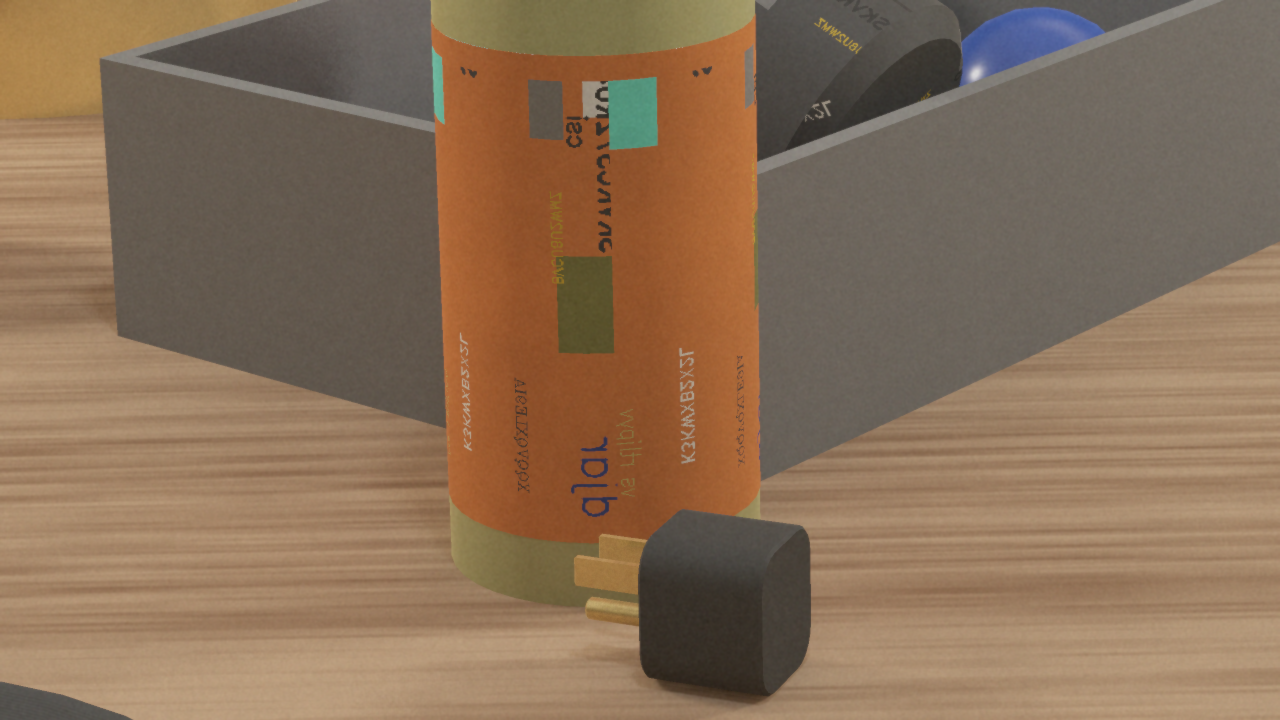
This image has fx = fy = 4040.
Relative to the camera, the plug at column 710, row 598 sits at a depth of 82.2 centimeters.
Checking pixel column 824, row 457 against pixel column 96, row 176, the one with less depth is pixel column 824, row 457.
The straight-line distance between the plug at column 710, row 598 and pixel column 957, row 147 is 20.0 centimeters.
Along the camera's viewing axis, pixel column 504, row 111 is 84.6 centimeters out.
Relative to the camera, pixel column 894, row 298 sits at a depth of 97.5 centimeters.
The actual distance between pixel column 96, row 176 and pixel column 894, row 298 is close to 31.5 centimeters.
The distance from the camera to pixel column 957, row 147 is 98.3 centimeters.
